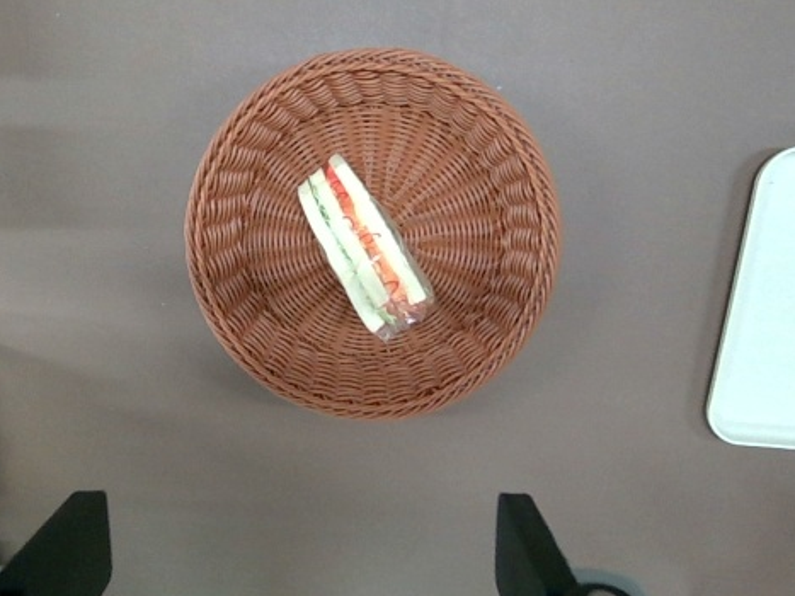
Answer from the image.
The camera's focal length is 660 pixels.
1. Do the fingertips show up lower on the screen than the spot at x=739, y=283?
Yes.
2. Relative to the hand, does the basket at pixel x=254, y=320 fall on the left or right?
Left.
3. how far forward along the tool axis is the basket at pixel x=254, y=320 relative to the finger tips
0.398 metres.
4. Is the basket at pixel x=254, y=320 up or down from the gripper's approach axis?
Down.
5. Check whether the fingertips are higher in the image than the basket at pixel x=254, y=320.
No.
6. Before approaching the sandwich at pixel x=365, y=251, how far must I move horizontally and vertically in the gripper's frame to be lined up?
Right: 0.020 metres, then up: 0.029 metres.
